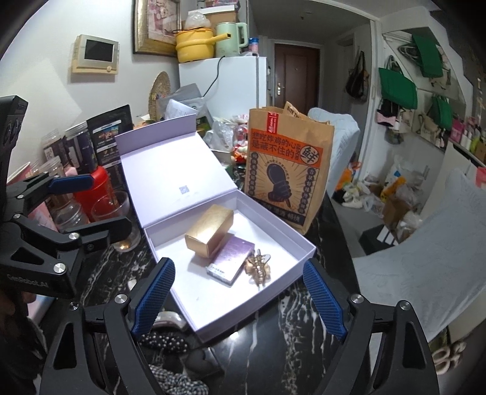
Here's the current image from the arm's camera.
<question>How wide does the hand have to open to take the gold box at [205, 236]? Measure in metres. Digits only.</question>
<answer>0.056</answer>
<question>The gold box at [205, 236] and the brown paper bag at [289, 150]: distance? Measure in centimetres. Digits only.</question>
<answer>20.2</answer>
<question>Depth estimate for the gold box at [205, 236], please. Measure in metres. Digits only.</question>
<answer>0.294</answer>
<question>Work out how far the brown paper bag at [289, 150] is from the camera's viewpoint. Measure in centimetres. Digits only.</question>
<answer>30.3</answer>
